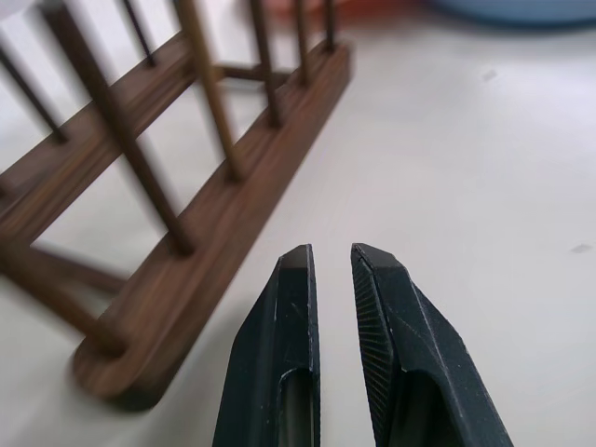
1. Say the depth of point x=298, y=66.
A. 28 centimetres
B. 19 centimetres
B
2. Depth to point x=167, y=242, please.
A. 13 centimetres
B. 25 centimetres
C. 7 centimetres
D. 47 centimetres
A
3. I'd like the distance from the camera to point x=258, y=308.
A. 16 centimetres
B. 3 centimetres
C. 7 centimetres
C
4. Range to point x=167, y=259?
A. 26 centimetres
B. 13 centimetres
B
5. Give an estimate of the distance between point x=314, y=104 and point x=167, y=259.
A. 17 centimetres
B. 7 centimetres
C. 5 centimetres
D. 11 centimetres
D
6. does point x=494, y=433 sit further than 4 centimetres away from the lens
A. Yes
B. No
A
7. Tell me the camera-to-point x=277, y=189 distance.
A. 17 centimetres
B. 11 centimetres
A
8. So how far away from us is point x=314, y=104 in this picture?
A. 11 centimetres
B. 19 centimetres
B
